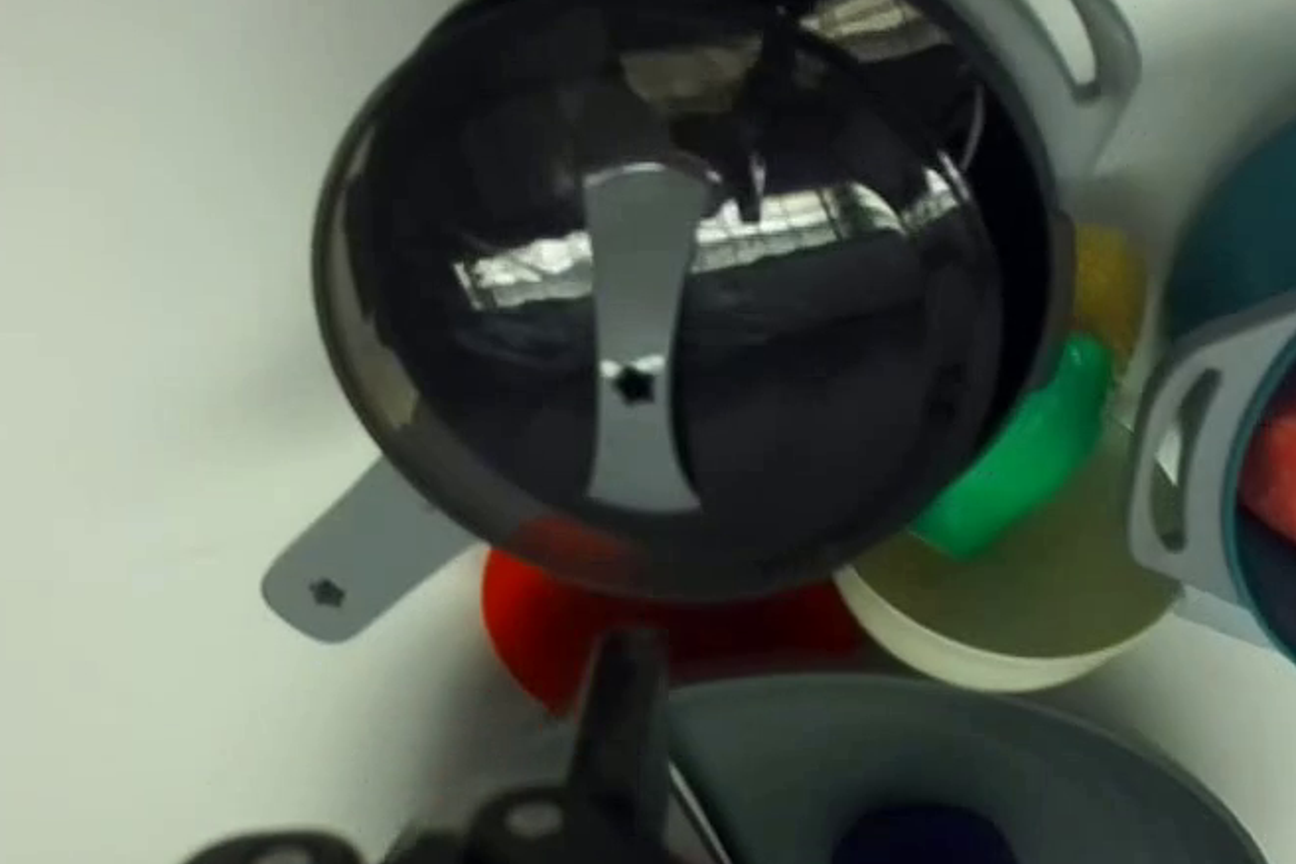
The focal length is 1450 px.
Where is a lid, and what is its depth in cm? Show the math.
Location: (661, 273)
Opposite edges: (411, 64), (900, 526)
Apparent span = sqrt((900 - 411)^2 + (526 - 64)^2) = 673 px
Real span ≈ 10.8 cm
Distance = focal length * real span / apparent span = 1450 * 10.8 / 673 = 23.3 cm
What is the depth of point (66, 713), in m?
0.40
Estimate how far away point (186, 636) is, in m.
0.38
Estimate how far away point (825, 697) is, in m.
0.37
